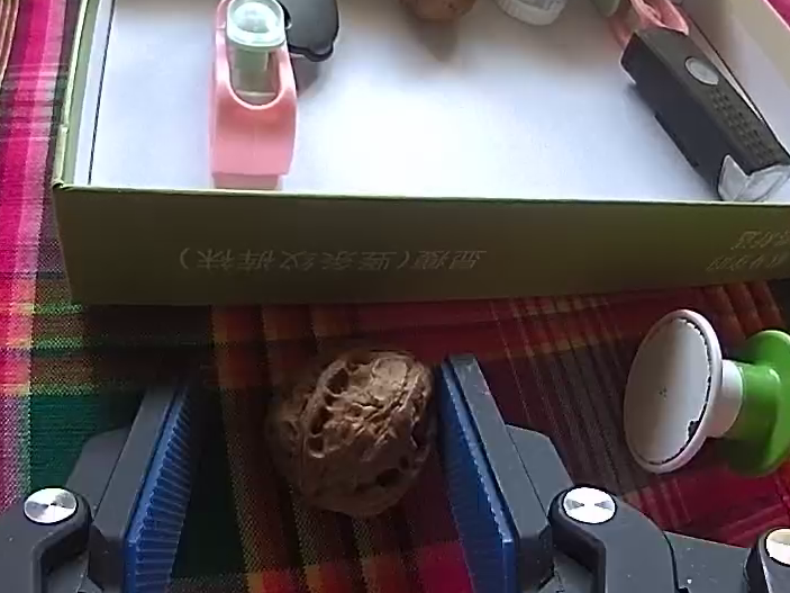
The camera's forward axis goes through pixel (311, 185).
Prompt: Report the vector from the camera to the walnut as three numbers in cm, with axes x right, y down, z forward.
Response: [0.6, 3.7, 10.5]

